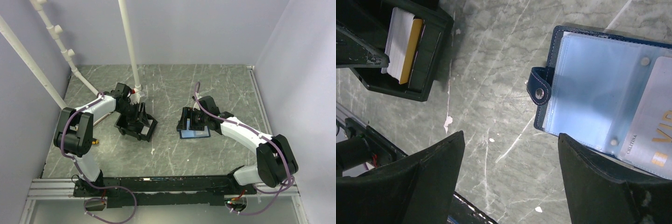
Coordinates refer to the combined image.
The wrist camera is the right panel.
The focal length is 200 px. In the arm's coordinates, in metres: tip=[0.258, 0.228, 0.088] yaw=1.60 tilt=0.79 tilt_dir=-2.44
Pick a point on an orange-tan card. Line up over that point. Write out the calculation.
Orange-tan card: at (412, 49)
Going straight down, the gripper lands at: (547, 114)
Error right in the picture ≈ -0.147 m
Error up in the picture ≈ 0.063 m
Picture right, in the arm's axes = (cos(yaw), sin(yaw)) = (cos(1.60), sin(1.60)) = (-0.029, 1.000)
Picture up, in the arm's axes = (-sin(yaw), cos(yaw)) = (-1.000, -0.029)
Move = error right × picture right + error up × picture up = -0.147 × (-0.029, 1.000) + 0.063 × (-1.000, -0.029) = (-0.059, -0.149) m
New position = tip + move = (0.258, 0.228) + (-0.059, -0.149) = (0.199, 0.079) m
Length of the move = √((-0.059)² + (-0.149)²) = 0.160 m
Lined up before the move (within 0.02 m)? 0.160 ≥ 0.02, so no
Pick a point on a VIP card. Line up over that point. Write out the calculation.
VIP card: at (671, 126)
Going straight down, the gripper lands at: (547, 114)
Error right in the picture ≈ 0.100 m
Error up in the picture ≈ 0.007 m (as if seen from straight overhead; perspective puts the point's pixel below the landing spot)
Picture right, in the arm's axes = (cos(yaw), sin(yaw)) = (cos(1.60), sin(1.60)) = (-0.029, 1.000)
Picture up, in the arm's axes = (-sin(yaw), cos(yaw)) = (-1.000, -0.029)
Move = error right × picture right + error up × picture up = 0.100 × (-0.029, 1.000) + 0.007 × (-1.000, -0.029) = (-0.010, 0.100) m
New position = tip + move = (0.258, 0.228) + (-0.010, 0.100) = (0.248, 0.328) m
Length of the move = √((-0.010)² + 0.100²) = 0.100 m
Lined up before the move (within 0.02 m)? 0.100 ≥ 0.02, so no
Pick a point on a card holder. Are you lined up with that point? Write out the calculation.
Card holder: at (596, 88)
Going straight down, the gripper lands at: (547, 114)
Error right in the picture ≈ 0.044 m
Error up in the picture ≈ 0.029 m
Picture right, in the arm's axes = (cos(yaw), sin(yaw)) = (cos(1.60), sin(1.60)) = (-0.029, 1.000)
Picture up, in the arm's axes = (-sin(yaw), cos(yaw)) = (-1.000, -0.029)
Move = error right × picture right + error up × picture up = 0.044 × (-0.029, 1.000) + 0.029 × (-1.000, -0.029) = (-0.030, 0.043) m
New position = tip + move = (0.258, 0.228) + (-0.030, 0.043) = (0.228, 0.271) m
Length of the move = √((-0.030)² + 0.043²) = 0.052 m
Lined up (within 0.02 m)? 0.052 ≥ 0.02, so no
